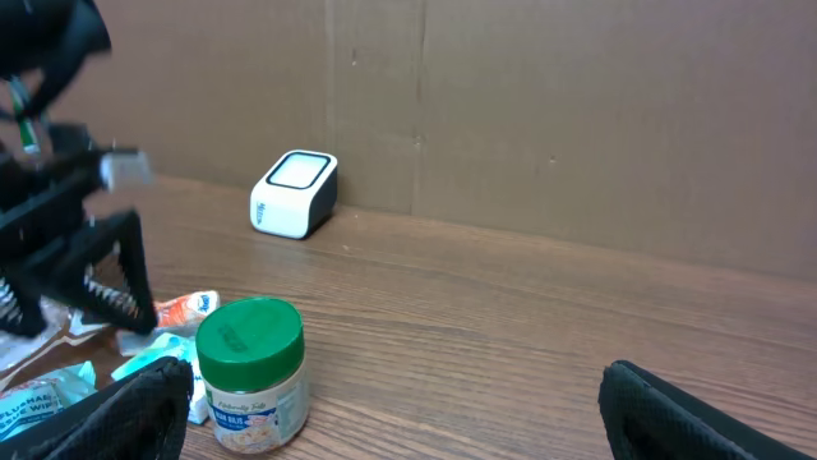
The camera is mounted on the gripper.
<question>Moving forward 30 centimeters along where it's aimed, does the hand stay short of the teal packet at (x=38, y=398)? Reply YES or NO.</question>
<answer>NO</answer>
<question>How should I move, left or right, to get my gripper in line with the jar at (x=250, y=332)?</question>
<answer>Left, no doubt.</answer>
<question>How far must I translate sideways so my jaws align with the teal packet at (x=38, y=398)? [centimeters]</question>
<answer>23.6 centimeters to the left, roughly.</answer>
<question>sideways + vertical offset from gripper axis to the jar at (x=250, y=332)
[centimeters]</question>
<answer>Move 9.8 centimeters to the left and 9.7 centimeters down.</answer>
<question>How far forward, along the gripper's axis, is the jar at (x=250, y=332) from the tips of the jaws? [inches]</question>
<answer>Something like 5.4 inches.</answer>
